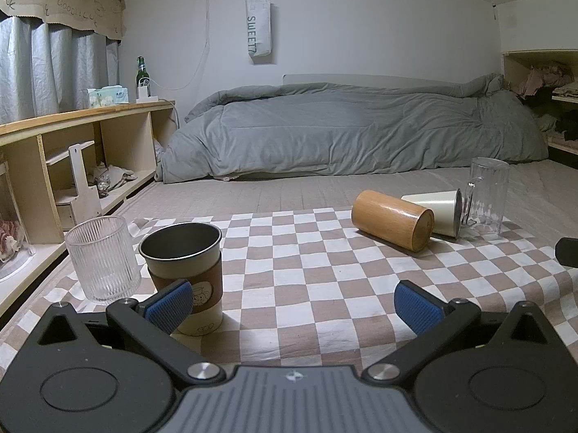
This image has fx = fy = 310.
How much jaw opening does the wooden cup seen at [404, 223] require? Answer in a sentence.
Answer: The physical width of the wooden cup seen at [404, 223] comes out to 6.7cm.
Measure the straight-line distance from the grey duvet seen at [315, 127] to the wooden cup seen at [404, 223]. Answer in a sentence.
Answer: The distance from the grey duvet seen at [315, 127] to the wooden cup seen at [404, 223] is 84.3cm.
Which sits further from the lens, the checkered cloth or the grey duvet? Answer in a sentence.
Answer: Of the grey duvet and the checkered cloth, the more remote from the camera is the grey duvet.
